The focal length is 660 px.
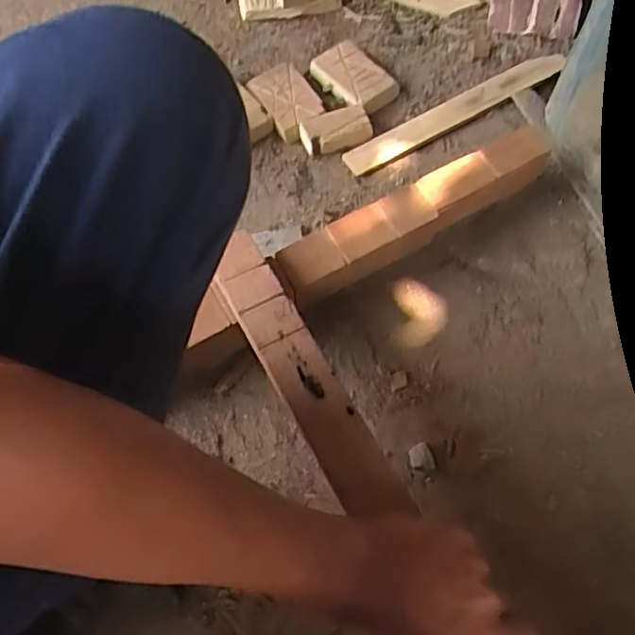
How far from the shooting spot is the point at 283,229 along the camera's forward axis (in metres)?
0.64

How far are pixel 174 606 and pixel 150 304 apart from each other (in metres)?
0.28

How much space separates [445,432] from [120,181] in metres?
0.38

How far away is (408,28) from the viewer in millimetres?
776

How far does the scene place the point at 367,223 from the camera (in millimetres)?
576

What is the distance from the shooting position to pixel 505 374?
580mm

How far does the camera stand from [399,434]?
1.855 ft

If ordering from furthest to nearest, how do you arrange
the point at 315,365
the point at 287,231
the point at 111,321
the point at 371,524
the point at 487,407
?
the point at 287,231
the point at 487,407
the point at 315,365
the point at 371,524
the point at 111,321

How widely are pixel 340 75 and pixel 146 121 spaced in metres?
0.51

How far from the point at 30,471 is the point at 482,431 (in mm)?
426

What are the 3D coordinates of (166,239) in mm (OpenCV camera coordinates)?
(-67, -35, 292)

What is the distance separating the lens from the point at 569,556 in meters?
0.53

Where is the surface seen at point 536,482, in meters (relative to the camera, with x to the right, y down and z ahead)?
(0.179, 0.135, 0.540)

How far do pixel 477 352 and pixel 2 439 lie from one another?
0.46m

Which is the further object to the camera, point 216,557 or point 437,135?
point 437,135

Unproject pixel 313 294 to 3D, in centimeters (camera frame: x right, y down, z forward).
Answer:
(-0.4, -2.0, 57.1)

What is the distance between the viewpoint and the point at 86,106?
0.26 meters

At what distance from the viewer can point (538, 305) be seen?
23.89 inches

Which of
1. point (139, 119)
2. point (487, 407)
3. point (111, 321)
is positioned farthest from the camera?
point (487, 407)

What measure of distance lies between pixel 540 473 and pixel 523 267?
0.20 metres

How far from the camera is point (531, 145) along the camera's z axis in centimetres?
60.0

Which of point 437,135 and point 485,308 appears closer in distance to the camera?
point 485,308

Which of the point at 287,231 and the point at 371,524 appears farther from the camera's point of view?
the point at 287,231
